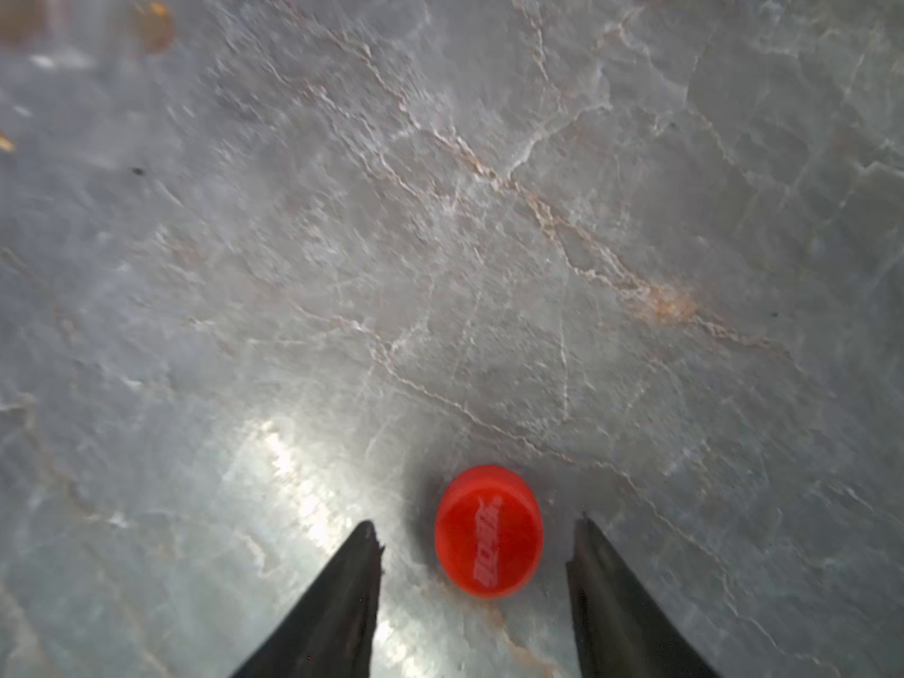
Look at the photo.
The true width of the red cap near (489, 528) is 3 cm.
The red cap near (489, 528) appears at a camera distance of 10 cm.
